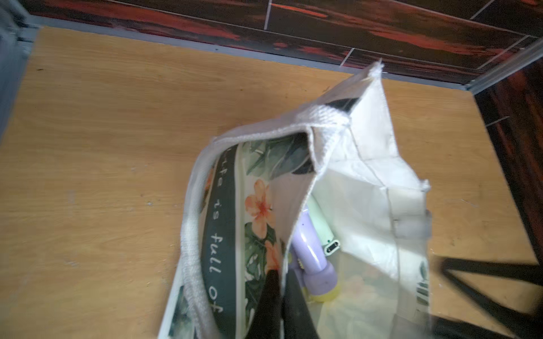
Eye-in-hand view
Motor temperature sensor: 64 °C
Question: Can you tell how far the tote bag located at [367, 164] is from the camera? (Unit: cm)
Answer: 20.0 cm

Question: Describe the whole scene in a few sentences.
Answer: An open white bag with a floral print and some lettering stands on a light wooden surface, with a purple object and a pale green object inside it. Dark, thin parts that look like the gripper reach in from the bottom and right edges. Behind the bag is a dark panel with reddish streaks.

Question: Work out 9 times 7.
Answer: 9 times 7 is 63.

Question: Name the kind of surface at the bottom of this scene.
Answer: It is a light brown, wood-look surface.

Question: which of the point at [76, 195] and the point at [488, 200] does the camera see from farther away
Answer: The point at [488, 200]

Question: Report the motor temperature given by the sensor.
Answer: The motor temperature is 64 °C.

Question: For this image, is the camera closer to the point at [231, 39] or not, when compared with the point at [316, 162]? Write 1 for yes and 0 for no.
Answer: 0

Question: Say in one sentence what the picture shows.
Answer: The picture shows a close view of an open floral-printed bag holding a purple item and a pale green item.

